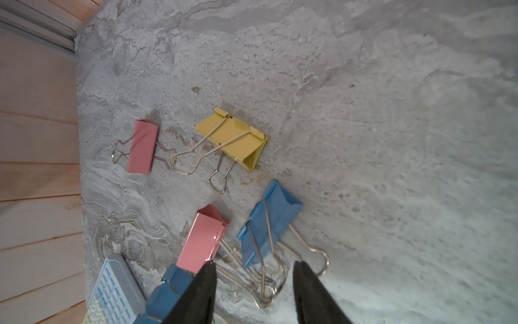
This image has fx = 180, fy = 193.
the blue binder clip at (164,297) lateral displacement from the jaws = Left 7.1 centimetres
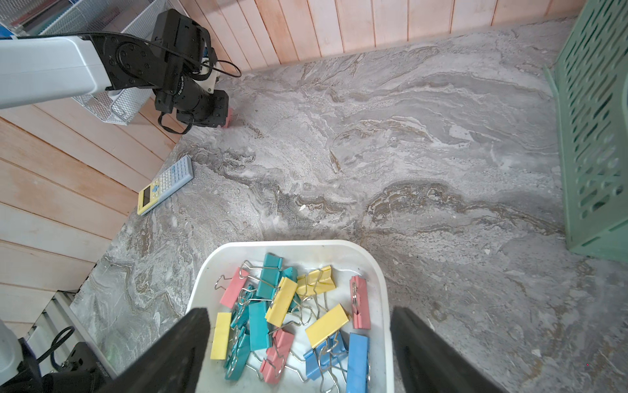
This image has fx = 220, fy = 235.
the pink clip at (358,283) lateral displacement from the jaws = Right 6.8 centimetres
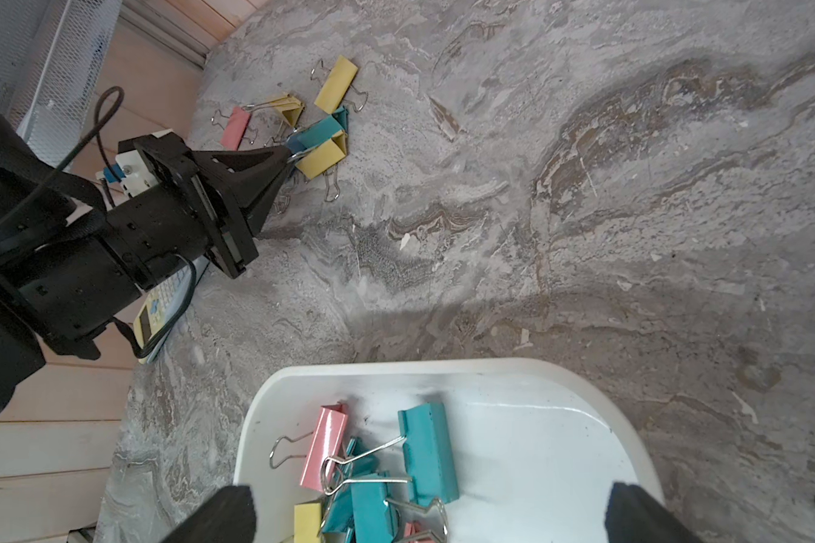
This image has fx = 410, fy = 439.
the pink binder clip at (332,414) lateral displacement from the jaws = Left 7.1 centimetres
